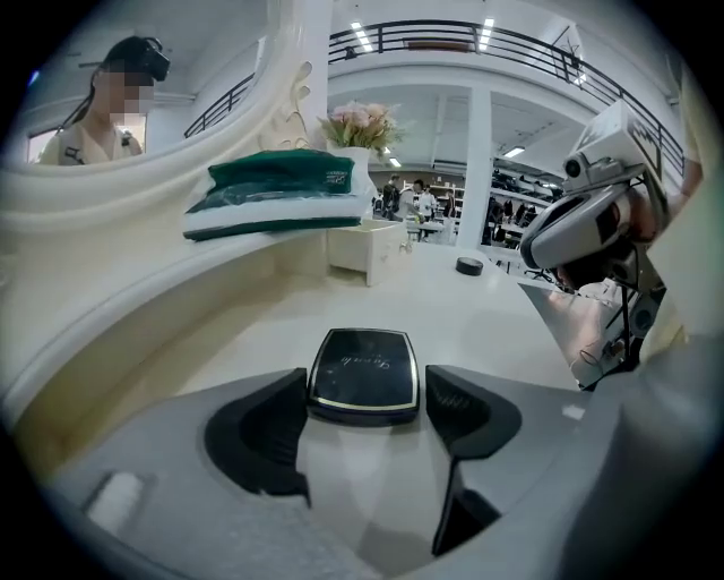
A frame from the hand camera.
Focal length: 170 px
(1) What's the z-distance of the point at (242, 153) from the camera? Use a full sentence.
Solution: The point at (242, 153) is at a depth of 16.9cm.
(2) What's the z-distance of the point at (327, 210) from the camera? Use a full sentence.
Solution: The point at (327, 210) is at a depth of 12.6cm.
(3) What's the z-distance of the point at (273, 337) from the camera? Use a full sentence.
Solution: The point at (273, 337) is at a depth of 14.8cm.
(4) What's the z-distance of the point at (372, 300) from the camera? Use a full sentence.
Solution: The point at (372, 300) is at a depth of 20.6cm.
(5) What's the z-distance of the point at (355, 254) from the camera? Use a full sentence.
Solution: The point at (355, 254) is at a depth of 23.5cm.
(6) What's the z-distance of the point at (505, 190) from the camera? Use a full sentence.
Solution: The point at (505, 190) is at a depth of 158.5cm.
